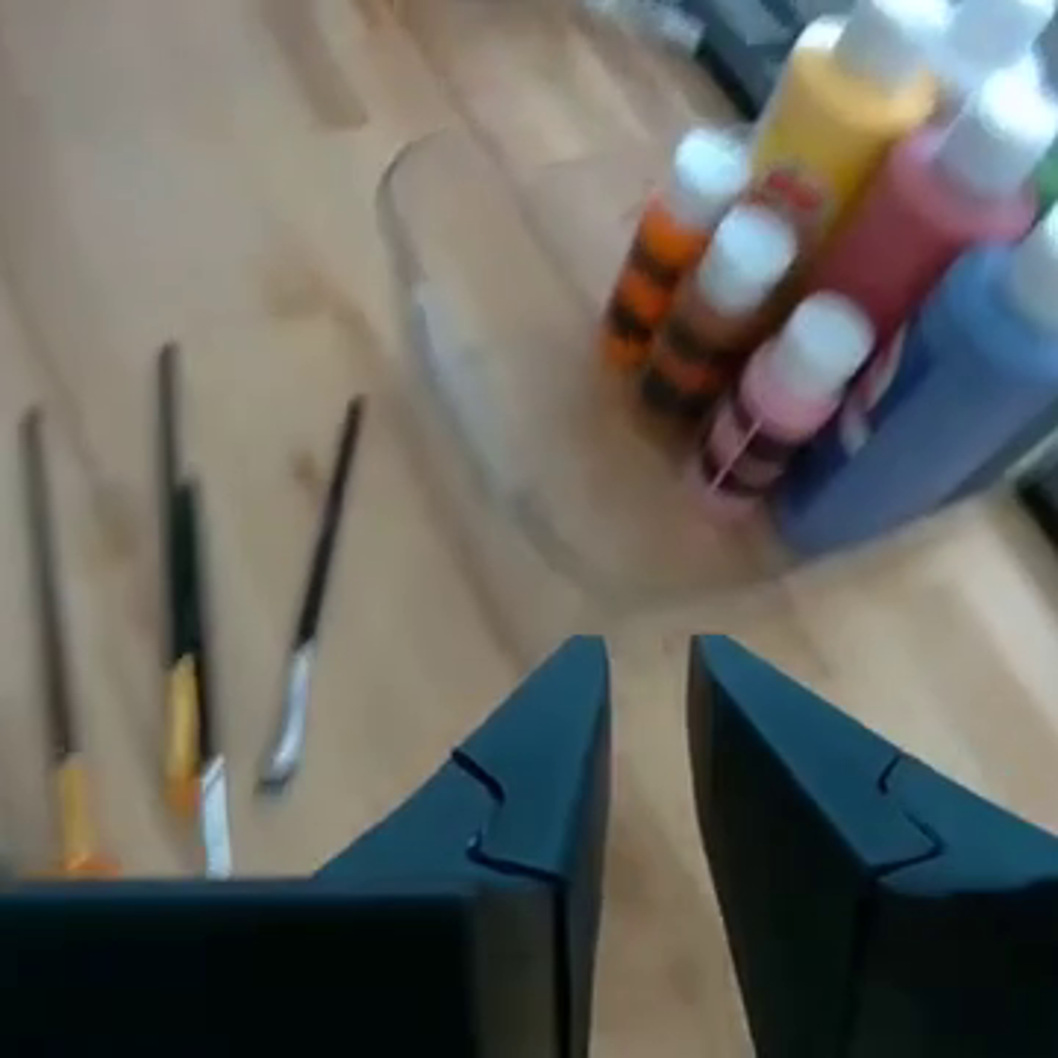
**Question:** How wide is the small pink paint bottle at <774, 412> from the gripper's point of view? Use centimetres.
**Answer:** ~3.0 cm.

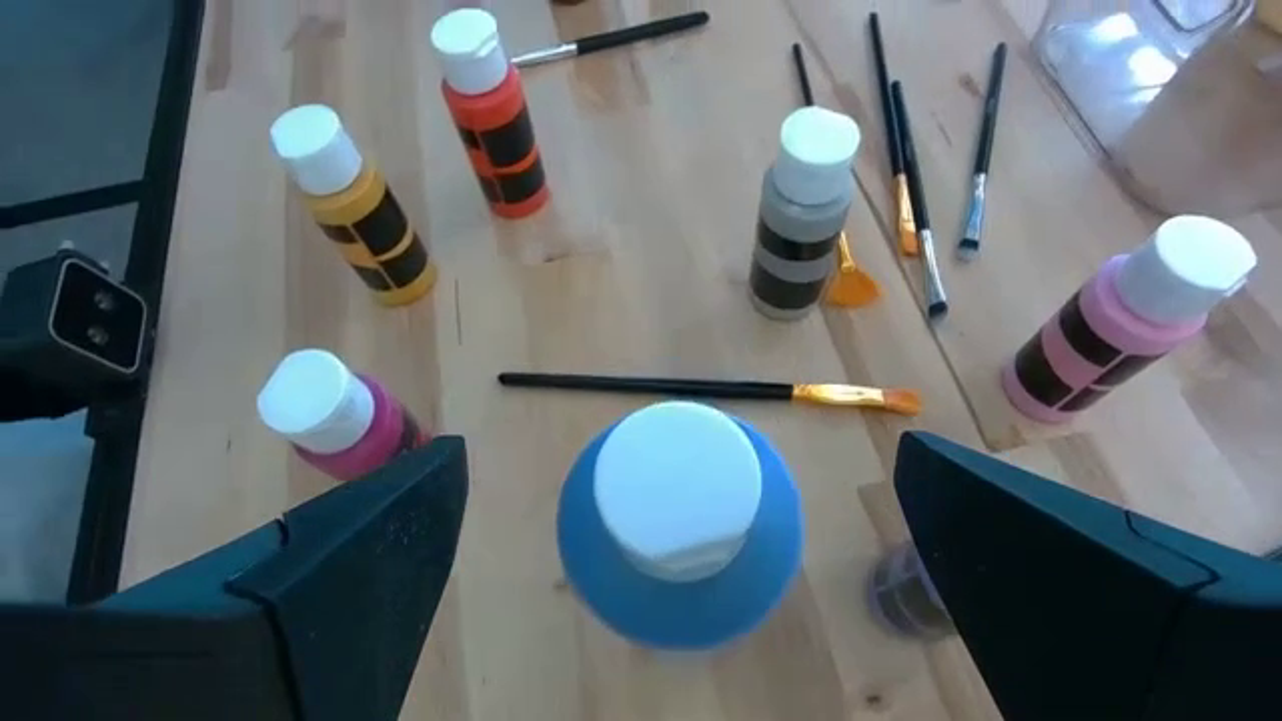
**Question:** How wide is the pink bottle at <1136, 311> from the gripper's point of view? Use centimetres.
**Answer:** ~3.3 cm.

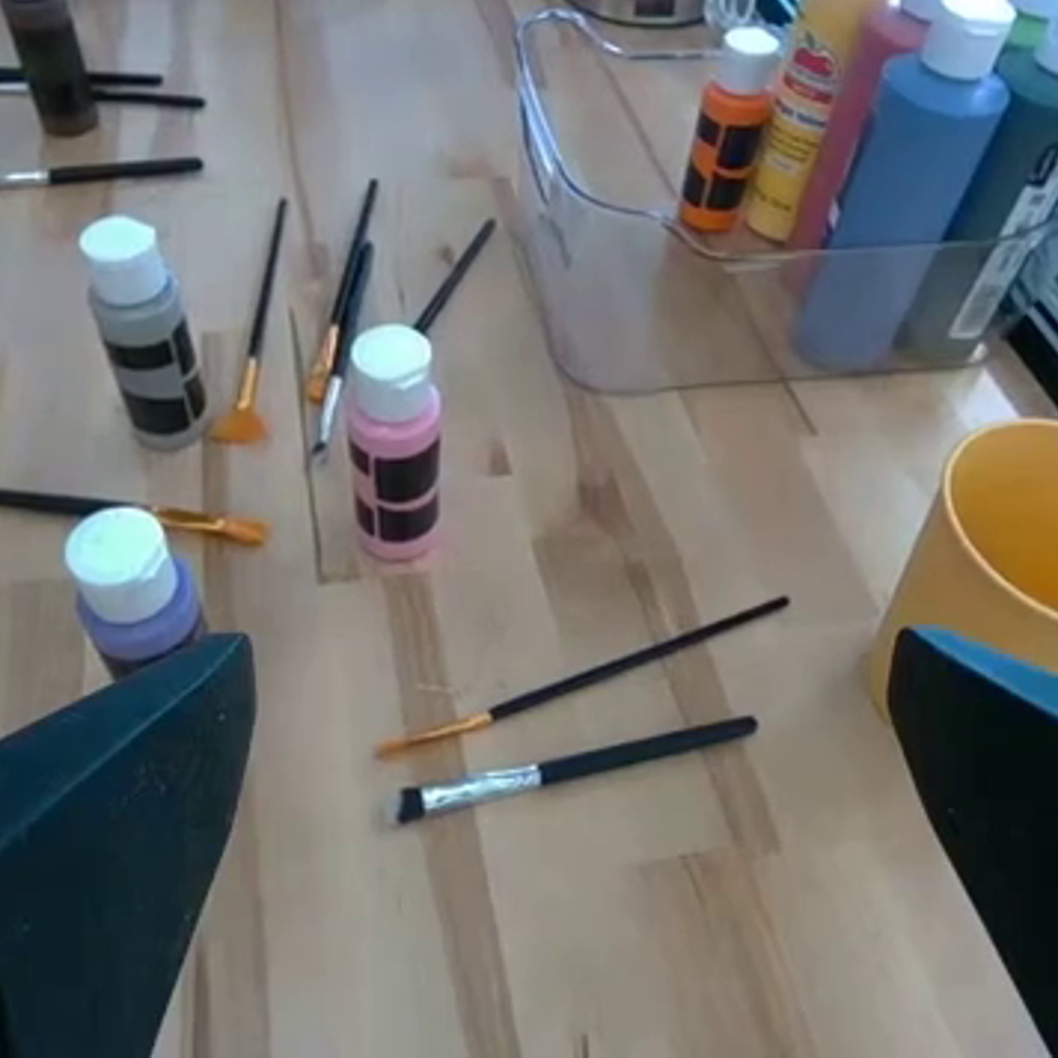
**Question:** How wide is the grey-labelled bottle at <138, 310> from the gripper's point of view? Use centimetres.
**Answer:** ~3.1 cm.

